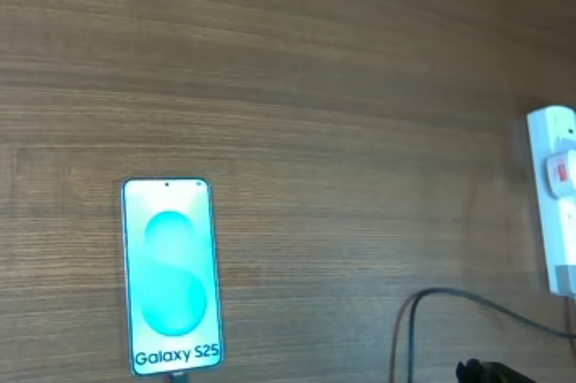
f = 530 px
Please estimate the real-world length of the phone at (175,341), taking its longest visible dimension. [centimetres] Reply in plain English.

From one end to the other, the phone at (175,341) is roughly 14.3 centimetres.

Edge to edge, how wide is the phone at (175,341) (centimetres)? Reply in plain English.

Measured across, the phone at (175,341) comes to 6.9 centimetres.

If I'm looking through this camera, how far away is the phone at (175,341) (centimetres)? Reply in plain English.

From the lens, the phone at (175,341) is about 38.7 centimetres away.

